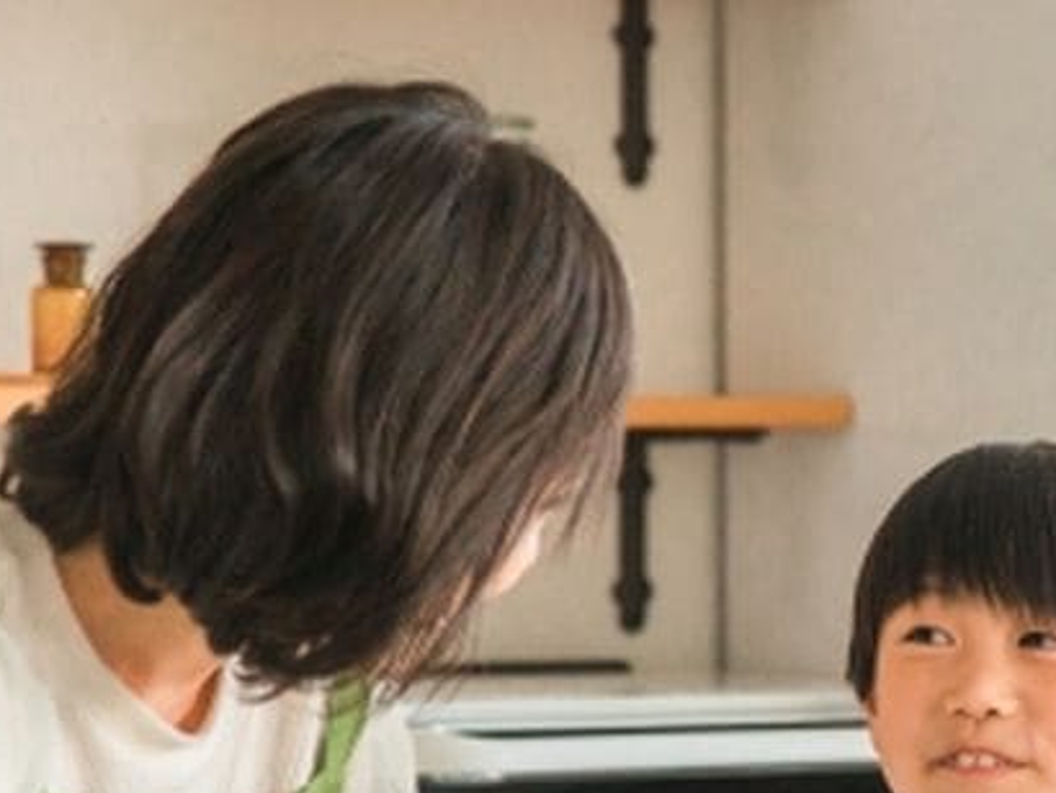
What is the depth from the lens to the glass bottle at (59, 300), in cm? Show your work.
Opposite edges: (60, 240), (47, 376)
True span across the line of sight ~ 9.0 cm
Span in pixels = sqrt((60 - 47)**2 + (376 - 240)**2) = 137 px
Focal length ~ 6730 px
Depth = focal length * true span / span in pixels = 6730 * 9.0 / 137 = 442.1 cm
